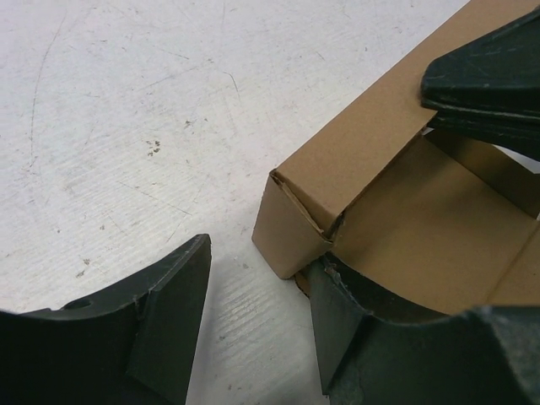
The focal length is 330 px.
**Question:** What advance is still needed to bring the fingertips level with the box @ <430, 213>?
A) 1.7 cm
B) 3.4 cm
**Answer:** B) 3.4 cm

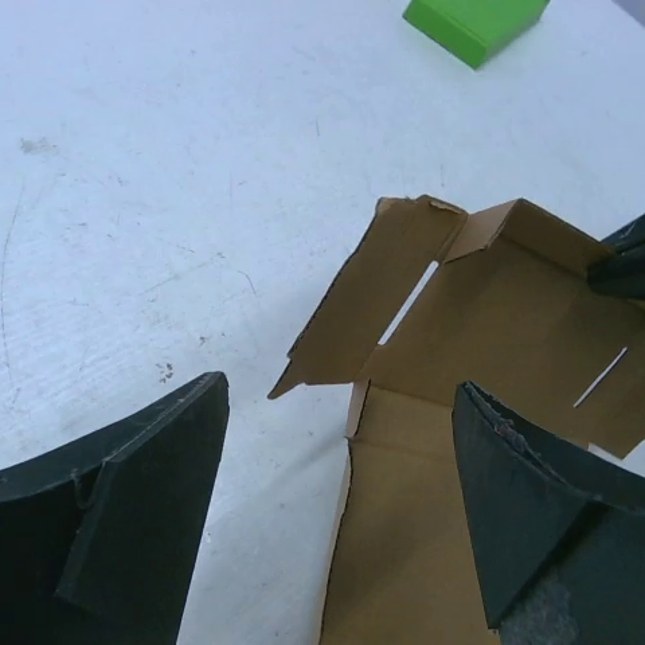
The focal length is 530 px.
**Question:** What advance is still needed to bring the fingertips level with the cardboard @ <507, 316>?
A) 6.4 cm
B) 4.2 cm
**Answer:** A) 6.4 cm

